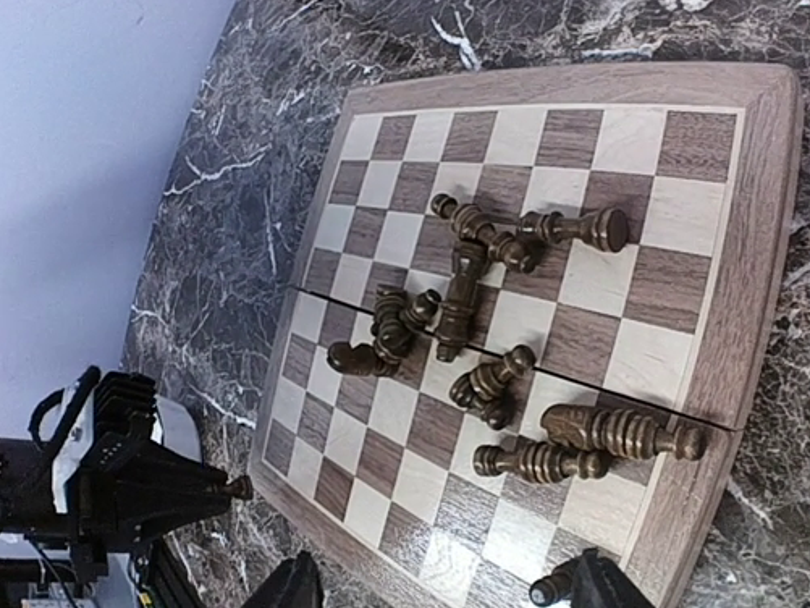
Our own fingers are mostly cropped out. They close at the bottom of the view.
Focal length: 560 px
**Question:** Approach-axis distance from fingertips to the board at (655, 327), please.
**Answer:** 11.5 cm.

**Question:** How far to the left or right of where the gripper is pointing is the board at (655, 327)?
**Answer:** Right by 8.0 cm.

